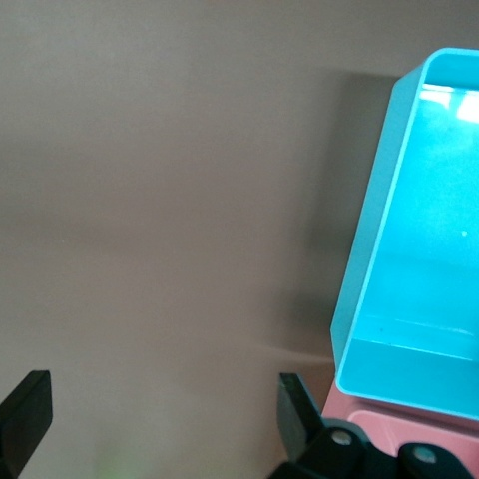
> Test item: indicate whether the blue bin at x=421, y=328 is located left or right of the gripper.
right
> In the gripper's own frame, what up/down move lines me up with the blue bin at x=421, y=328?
down: 7.9 cm
